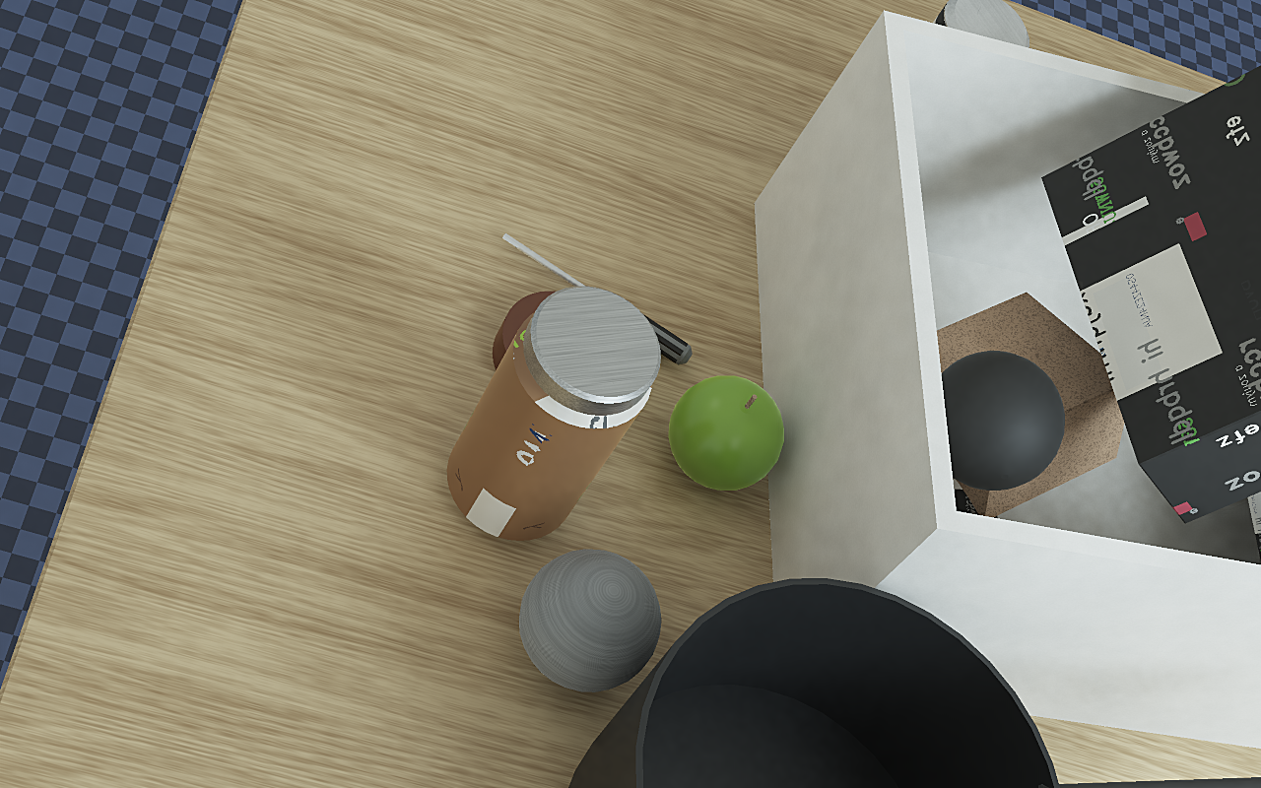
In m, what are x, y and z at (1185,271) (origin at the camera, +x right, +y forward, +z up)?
(0.267, 0.907, 0.059)

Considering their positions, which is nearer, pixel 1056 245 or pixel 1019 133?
pixel 1019 133

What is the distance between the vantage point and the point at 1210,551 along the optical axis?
1080 millimetres

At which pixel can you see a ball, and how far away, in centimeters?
[590, 620], 85.0 centimeters

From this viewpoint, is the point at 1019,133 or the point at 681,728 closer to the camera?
the point at 681,728

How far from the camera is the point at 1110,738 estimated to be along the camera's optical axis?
993 millimetres

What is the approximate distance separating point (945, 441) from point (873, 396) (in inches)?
2.68

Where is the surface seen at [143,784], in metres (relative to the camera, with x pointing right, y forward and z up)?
(-0.209, 0.806, -0.167)

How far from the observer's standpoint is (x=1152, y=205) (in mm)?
940

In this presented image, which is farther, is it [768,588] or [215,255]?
[215,255]

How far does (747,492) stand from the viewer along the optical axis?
993 mm

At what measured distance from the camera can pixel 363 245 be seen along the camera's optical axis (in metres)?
0.989

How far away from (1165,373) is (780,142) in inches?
12.99

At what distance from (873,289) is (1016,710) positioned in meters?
0.213

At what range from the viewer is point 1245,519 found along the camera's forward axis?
1102 millimetres

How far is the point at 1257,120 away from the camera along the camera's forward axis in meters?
0.930

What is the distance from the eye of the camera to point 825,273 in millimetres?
977

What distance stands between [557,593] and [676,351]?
19.9 cm
